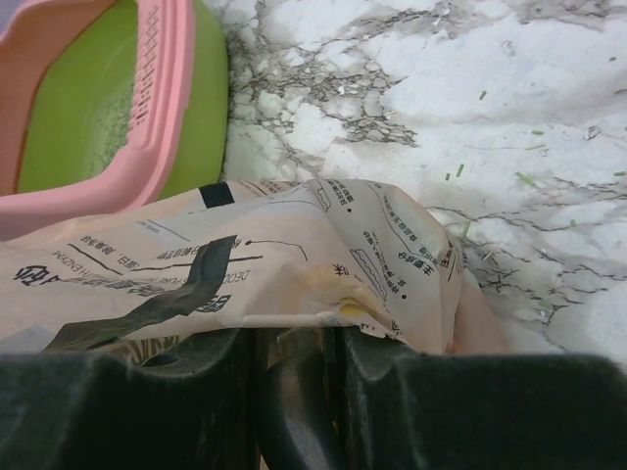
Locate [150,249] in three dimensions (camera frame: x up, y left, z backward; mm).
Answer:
(-5, 61, -142)

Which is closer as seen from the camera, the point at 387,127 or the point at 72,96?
the point at 387,127

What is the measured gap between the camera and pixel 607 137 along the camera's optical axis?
0.684 feet

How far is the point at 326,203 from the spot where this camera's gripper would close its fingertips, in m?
0.040

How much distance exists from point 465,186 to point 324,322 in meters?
0.186

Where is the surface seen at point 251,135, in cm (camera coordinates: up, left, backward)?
(10.0, 6.3, -38.1)

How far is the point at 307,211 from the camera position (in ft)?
0.472

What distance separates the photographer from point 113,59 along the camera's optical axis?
0.517 metres

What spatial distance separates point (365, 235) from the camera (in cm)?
16.7

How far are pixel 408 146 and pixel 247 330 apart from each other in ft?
0.731

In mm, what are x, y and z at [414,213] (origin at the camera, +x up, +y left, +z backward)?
(11, -47, -181)

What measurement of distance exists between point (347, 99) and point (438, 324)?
219mm

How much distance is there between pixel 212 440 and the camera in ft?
0.183

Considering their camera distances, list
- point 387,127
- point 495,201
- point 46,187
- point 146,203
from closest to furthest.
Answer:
point 495,201 < point 387,127 < point 146,203 < point 46,187

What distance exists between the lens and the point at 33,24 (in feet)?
1.461

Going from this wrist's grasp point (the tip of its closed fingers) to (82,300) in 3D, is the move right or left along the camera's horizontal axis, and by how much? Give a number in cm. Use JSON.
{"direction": "left", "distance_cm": 6.4}

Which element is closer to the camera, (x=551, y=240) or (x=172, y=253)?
(x=172, y=253)

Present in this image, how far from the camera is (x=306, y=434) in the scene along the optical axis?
0.273 feet

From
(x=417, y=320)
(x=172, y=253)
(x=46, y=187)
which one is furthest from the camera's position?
(x=46, y=187)

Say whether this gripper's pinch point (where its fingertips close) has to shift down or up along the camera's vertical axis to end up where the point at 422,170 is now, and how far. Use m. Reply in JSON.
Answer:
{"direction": "up", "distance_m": 0.064}

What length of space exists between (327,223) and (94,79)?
561mm

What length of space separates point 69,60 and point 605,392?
0.654m

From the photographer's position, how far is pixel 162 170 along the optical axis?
313 mm

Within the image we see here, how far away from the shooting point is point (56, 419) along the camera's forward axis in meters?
0.031

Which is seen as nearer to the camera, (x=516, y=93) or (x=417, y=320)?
(x=417, y=320)

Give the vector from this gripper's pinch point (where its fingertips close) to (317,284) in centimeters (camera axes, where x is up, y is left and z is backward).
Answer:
(0.4, -0.8, 3.5)

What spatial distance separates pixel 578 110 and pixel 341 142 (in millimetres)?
161
